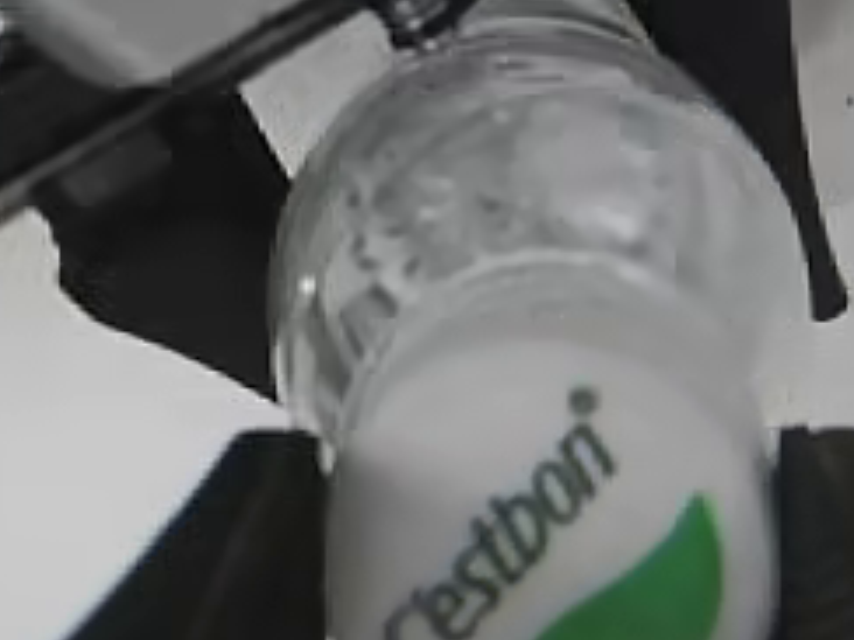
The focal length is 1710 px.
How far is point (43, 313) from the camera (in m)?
0.295
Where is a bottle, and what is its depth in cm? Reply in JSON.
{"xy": [575, 403], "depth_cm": 10.9}
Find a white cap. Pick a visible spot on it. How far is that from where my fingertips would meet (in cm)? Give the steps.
Where the fingertips would meet: at (556, 557), depth ≈ 12.1 cm
White cap: at (551, 505), depth ≈ 11.0 cm
Ahead = object depth − fingertip depth = 11.0 − 12.1 = -1.1 cm
Right of the fingertips ≈ 0.0 cm
Down from the fingertips ≈ -0.6 cm
Distance = √(ahead² + right² + down²) = √((-1.1)² + 0.0² + (-0.6)²) = 1.3 cm
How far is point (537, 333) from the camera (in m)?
0.111
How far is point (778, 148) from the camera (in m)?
0.220
